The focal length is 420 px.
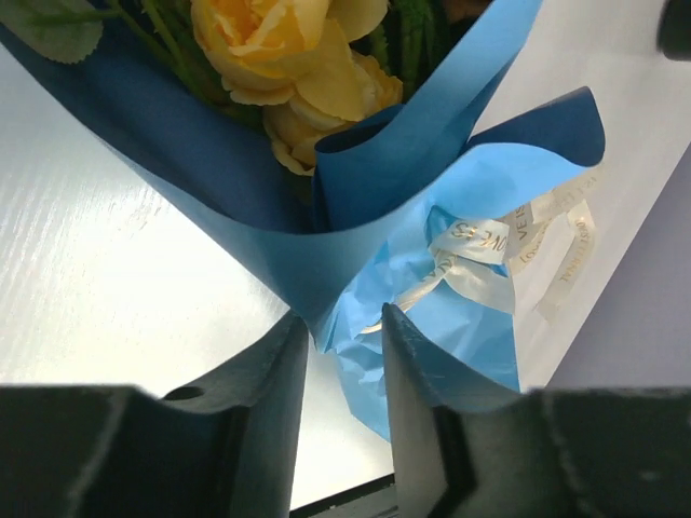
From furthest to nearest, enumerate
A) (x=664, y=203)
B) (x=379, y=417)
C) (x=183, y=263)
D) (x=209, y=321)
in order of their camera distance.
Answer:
(x=664, y=203), (x=379, y=417), (x=209, y=321), (x=183, y=263)

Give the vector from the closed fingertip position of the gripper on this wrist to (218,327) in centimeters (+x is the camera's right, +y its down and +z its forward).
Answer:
(-6.9, 1.8, 6.6)

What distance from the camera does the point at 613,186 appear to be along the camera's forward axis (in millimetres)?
532

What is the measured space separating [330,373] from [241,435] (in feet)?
0.83

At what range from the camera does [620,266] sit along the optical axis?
0.81m

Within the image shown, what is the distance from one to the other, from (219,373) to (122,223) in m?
0.11

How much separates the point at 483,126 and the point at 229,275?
200 millimetres

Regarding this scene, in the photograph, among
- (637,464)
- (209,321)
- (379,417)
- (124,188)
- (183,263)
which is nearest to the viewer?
(637,464)

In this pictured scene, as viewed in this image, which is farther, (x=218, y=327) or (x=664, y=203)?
(x=664, y=203)

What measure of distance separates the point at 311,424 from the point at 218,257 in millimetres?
175

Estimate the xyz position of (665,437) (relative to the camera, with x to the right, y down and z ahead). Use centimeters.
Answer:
(2.2, 1.3, 2.9)

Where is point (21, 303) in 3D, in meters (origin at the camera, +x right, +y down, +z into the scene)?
(-0.126, 0.017, 0.152)

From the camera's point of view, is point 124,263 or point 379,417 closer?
point 124,263

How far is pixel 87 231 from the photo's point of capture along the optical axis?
0.512 ft

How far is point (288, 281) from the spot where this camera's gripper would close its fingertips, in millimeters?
35

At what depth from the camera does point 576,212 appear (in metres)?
0.47

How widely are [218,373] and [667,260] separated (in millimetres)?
915

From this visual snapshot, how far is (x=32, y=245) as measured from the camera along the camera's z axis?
0.15 meters

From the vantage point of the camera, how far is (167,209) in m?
0.17

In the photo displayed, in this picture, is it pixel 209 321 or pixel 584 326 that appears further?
pixel 584 326

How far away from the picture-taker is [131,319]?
0.18 metres

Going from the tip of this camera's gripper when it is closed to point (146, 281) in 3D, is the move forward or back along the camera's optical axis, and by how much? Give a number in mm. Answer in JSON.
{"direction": "forward", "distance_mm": 30}

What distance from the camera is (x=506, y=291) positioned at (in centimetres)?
27.7

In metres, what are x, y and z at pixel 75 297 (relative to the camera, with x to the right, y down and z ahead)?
(-0.113, 0.016, 0.163)

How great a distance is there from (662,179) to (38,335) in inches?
33.18

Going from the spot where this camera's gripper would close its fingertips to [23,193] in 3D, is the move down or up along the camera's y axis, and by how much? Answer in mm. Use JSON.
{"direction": "up", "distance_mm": 40}

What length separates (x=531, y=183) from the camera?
0.16m
